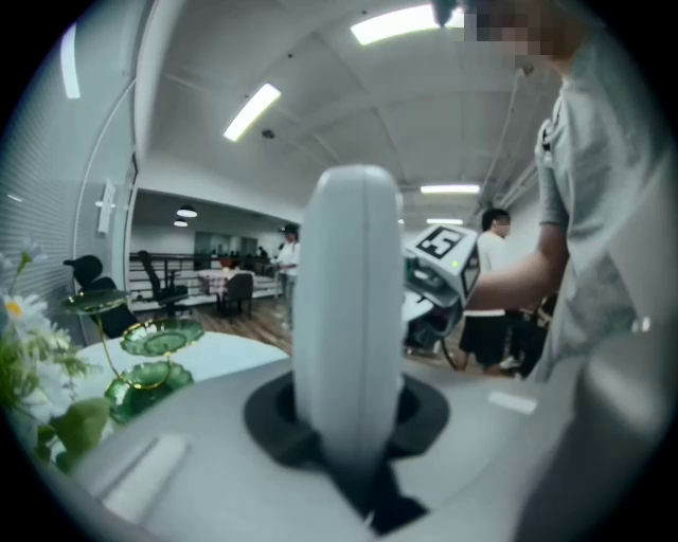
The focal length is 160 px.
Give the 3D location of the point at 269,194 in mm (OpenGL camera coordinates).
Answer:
(-1775, 1925, -3603)

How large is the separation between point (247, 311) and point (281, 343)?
1.391 m

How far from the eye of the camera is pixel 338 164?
3.865 meters

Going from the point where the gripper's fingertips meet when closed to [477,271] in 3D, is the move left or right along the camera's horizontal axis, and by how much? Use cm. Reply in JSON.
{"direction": "right", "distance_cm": 16.4}

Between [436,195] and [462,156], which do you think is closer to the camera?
[462,156]

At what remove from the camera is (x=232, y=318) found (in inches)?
94.87

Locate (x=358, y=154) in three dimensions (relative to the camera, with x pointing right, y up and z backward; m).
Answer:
(0.442, 2.841, -3.368)

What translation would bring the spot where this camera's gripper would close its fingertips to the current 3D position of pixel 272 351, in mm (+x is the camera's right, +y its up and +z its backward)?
(-261, -252, -426)

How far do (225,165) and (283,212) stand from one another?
5.998 feet

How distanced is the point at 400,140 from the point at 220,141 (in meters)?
3.739

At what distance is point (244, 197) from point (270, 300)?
255.4 centimetres

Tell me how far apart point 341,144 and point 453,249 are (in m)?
4.104

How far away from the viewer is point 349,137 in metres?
2.847

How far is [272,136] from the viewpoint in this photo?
5.862ft

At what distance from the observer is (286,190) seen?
396.3cm

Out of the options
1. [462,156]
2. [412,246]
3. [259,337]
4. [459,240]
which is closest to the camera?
[459,240]

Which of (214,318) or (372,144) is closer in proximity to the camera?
(214,318)

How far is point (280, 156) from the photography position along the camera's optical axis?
350.0 cm

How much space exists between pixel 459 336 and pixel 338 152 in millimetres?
4751

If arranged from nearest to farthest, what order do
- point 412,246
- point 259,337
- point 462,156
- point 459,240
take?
point 459,240
point 412,246
point 259,337
point 462,156

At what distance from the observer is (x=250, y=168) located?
302.8 centimetres

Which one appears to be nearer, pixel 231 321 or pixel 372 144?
pixel 231 321

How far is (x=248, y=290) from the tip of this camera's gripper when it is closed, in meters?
2.693

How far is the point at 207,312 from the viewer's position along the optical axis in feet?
7.763

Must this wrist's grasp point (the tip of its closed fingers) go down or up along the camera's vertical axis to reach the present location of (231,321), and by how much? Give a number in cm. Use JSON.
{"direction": "down", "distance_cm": 78.3}

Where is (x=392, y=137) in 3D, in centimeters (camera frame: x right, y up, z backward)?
(106.0, 272.9, -261.3)

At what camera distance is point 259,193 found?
3.372 meters
